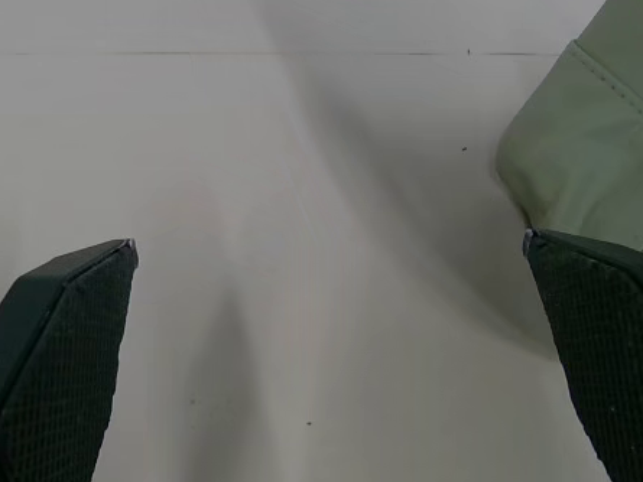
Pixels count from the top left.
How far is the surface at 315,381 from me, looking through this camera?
16.2 centimetres.
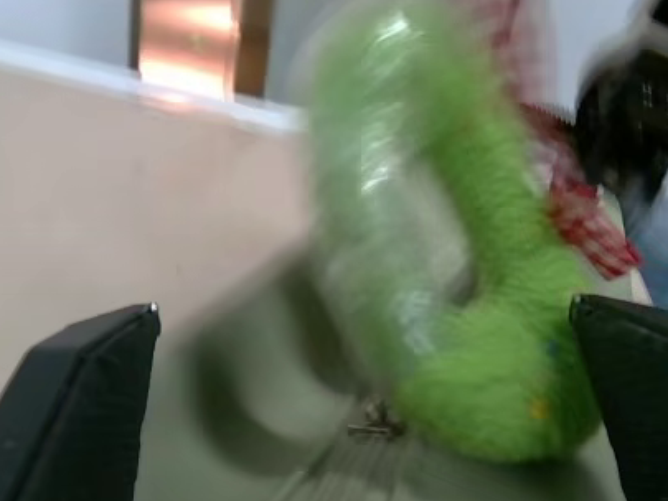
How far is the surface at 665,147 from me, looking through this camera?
25.3 centimetres.
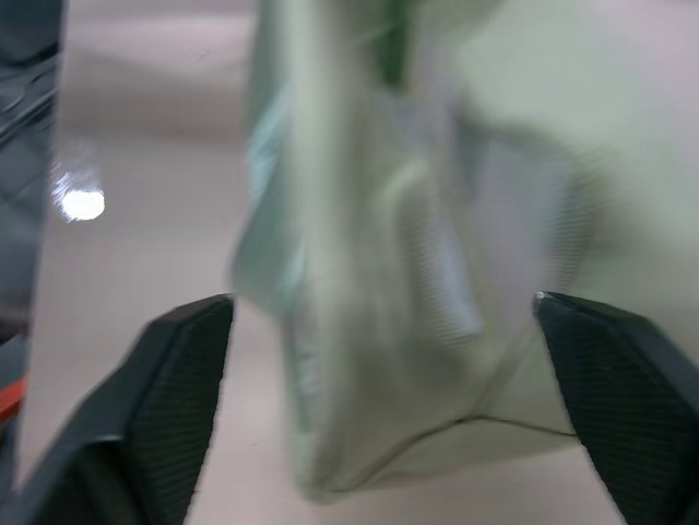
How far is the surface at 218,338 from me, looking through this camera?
8.5 centimetres.
